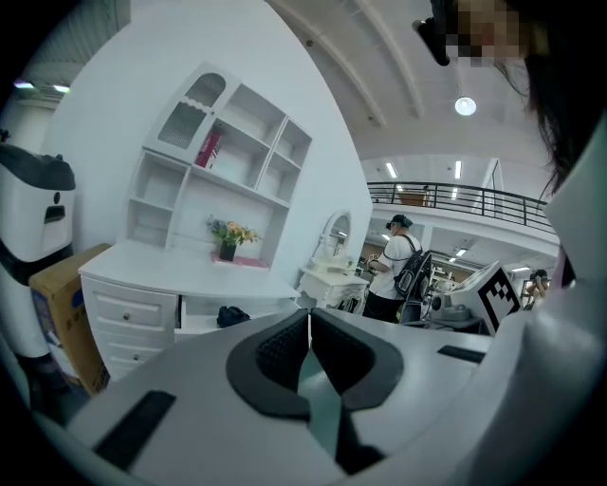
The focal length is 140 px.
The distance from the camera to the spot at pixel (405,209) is 3.75 meters.
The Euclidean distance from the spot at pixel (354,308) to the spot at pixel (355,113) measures 6.08 meters.
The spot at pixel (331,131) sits 1.48 meters from the camera.
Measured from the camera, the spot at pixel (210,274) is 0.63 meters away.
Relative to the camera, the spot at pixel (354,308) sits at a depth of 2.05 meters.
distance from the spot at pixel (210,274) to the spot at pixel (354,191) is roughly 2.10 meters
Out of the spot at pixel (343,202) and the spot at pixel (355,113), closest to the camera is the spot at pixel (343,202).
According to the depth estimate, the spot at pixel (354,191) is 2.05 meters from the camera.
